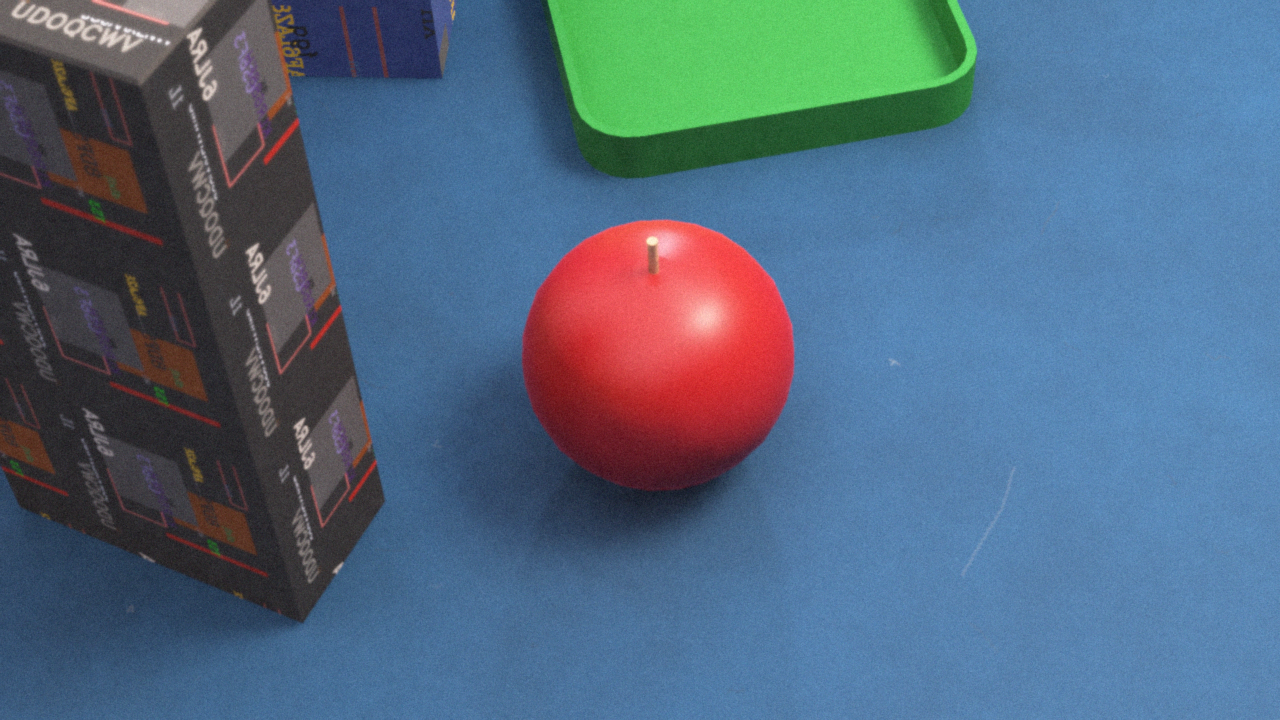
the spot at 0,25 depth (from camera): 37.5 centimetres
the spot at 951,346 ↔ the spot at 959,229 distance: 4.2 centimetres
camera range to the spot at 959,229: 57.2 centimetres
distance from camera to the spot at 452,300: 56.3 centimetres
